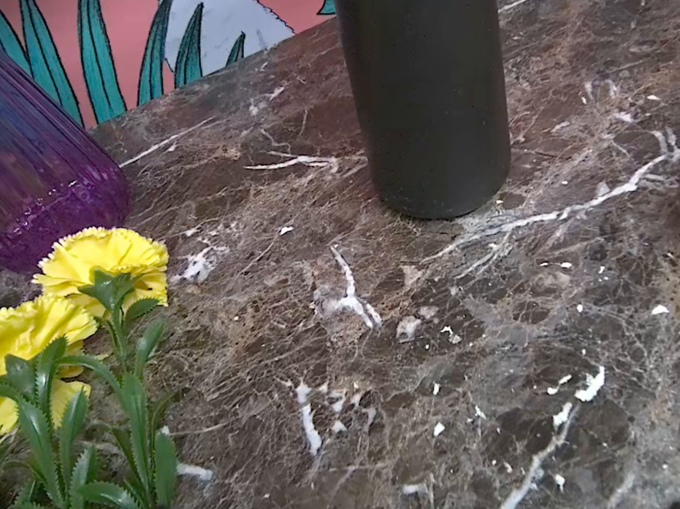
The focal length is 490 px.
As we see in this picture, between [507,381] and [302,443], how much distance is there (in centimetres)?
10.9

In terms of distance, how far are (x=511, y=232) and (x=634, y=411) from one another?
0.124 meters

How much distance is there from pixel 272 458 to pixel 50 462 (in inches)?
4.04

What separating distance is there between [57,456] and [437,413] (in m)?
0.187

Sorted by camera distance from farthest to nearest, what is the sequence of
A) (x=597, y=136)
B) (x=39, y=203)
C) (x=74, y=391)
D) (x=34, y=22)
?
(x=34, y=22) → (x=39, y=203) → (x=597, y=136) → (x=74, y=391)

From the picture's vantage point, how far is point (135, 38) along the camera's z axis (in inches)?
20.81

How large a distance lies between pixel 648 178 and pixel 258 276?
0.871 ft

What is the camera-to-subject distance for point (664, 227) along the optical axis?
27.1 centimetres

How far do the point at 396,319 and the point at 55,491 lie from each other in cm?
18.0

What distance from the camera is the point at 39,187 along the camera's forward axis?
1.186ft

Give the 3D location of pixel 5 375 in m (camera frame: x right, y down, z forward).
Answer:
(-0.172, 0.060, 0.290)

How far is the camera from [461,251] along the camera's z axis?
304 mm

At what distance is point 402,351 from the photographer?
27.4 cm

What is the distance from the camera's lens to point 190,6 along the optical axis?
531mm

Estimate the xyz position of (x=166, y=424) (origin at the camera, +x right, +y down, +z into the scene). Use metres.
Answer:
(-0.092, 0.088, 0.290)

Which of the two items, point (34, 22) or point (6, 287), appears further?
point (34, 22)

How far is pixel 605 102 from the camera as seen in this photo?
352 mm

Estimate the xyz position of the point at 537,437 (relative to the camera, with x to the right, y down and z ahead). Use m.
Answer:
(0.095, 0.082, 0.223)

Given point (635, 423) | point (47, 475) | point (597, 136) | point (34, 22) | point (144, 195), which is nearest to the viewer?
point (635, 423)

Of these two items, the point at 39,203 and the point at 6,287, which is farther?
the point at 6,287

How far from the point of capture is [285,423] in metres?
0.268

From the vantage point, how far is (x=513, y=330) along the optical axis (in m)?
0.261

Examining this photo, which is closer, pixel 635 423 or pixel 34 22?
pixel 635 423
